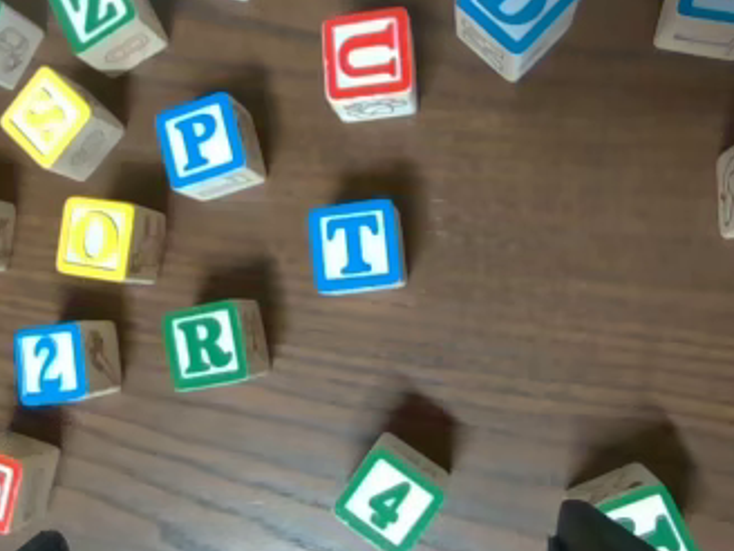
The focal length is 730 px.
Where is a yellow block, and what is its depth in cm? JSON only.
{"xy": [48, 115], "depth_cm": 28.3}
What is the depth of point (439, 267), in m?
0.28
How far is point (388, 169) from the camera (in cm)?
28.2
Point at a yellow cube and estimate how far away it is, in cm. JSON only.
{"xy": [113, 229], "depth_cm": 27.6}
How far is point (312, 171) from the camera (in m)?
0.29
